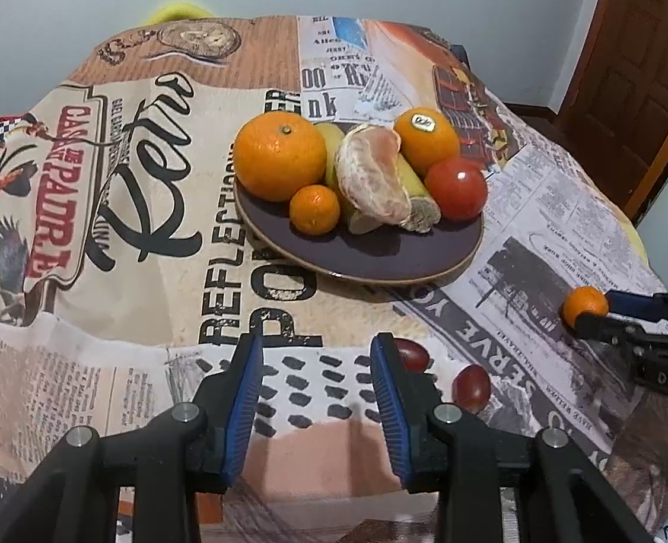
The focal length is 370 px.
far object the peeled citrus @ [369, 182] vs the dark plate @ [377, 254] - The dark plate.
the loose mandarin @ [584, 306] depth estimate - 215 mm.
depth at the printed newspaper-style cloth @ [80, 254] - 211 mm.
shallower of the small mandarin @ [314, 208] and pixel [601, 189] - The small mandarin @ [314, 208].
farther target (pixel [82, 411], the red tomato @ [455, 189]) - The red tomato @ [455, 189].
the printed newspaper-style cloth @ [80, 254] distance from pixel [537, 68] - 2266 mm.
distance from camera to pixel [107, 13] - 823 mm.
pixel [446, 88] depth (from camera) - 450 mm.
